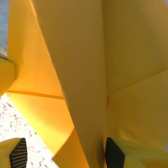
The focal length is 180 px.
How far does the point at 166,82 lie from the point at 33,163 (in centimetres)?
11.9

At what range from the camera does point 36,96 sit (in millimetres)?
122

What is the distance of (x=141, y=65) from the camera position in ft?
0.330

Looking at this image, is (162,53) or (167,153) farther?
(162,53)

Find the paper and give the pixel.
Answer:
(72, 36)

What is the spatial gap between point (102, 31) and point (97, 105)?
4.0 centimetres

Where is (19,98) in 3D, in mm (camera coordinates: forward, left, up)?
(127, 47, -11)

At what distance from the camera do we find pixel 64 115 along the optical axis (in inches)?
4.75

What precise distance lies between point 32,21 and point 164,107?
89mm

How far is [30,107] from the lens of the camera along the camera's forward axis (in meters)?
0.128

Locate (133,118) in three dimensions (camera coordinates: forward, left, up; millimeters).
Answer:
(108, -28, -20)

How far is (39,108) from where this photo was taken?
0.125 m

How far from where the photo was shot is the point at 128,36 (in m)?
0.101

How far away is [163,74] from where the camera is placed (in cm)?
9.7

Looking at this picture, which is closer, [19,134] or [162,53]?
[162,53]

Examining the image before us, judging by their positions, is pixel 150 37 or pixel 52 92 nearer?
pixel 150 37

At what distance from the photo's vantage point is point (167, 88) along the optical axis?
0.320 feet

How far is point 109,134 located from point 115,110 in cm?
1.4
